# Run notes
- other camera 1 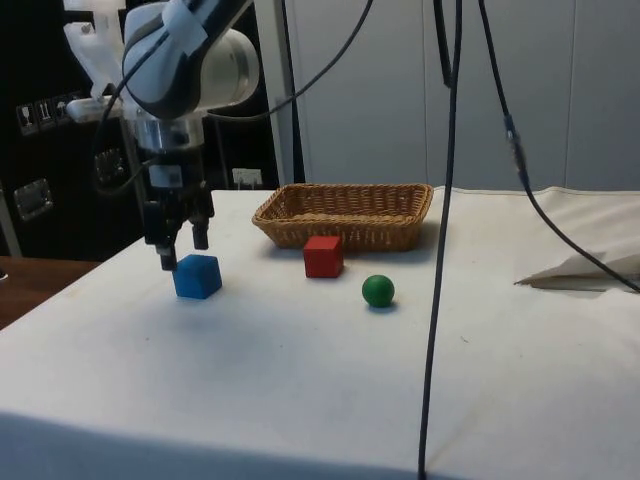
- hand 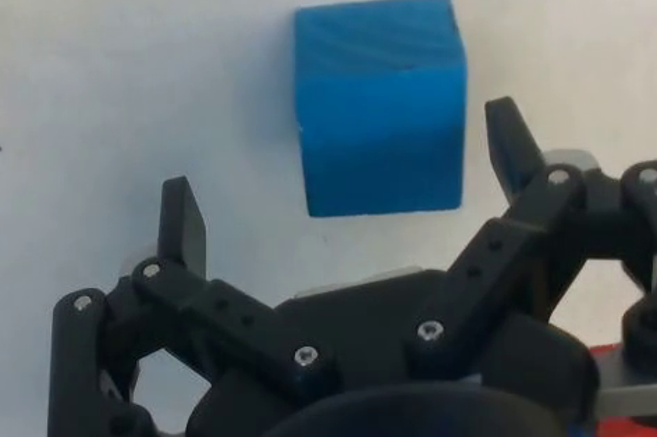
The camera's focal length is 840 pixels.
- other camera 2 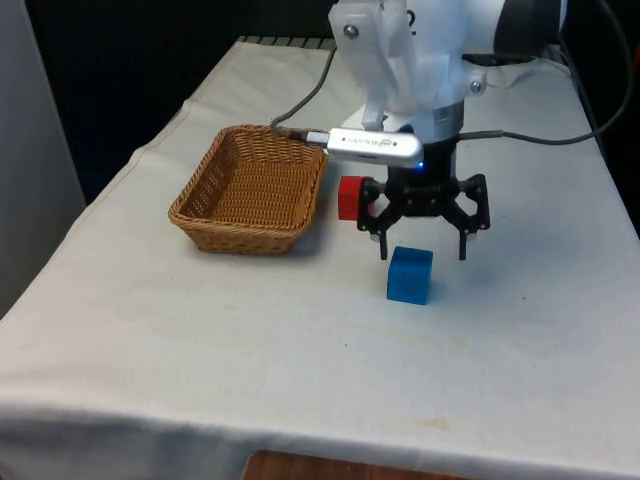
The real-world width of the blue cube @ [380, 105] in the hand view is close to 2 in.
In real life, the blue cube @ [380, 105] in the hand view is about 3 in long.
